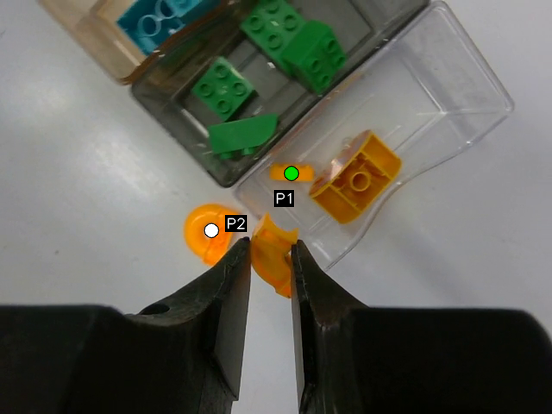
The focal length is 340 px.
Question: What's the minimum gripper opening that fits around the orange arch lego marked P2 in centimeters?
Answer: ~3.9 centimeters.

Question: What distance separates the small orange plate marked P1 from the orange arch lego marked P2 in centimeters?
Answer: ~8.0 centimeters.

